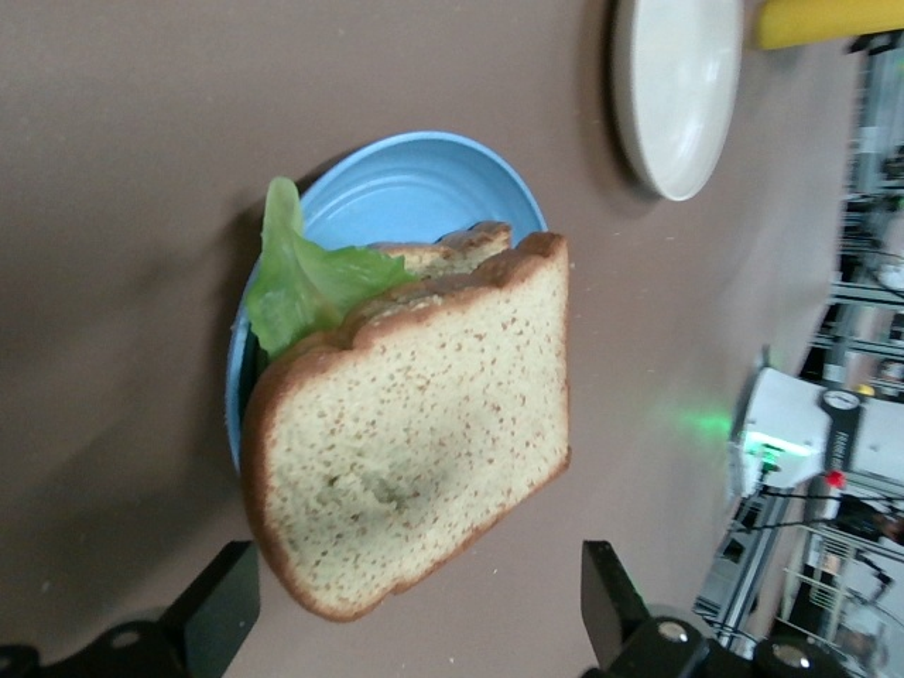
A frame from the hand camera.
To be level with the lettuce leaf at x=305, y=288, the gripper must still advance 1cm.
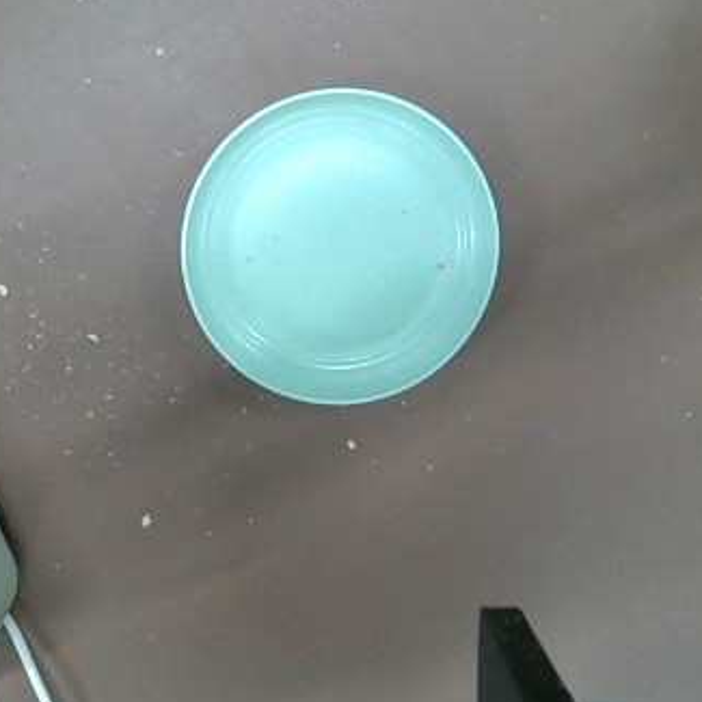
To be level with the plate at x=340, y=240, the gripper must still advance 38cm.
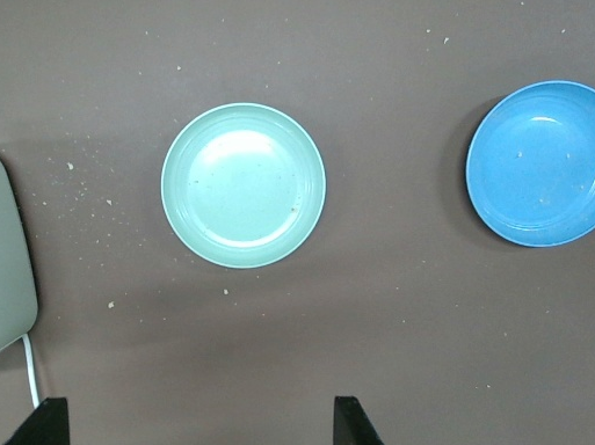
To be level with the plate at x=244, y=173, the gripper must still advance 40cm.
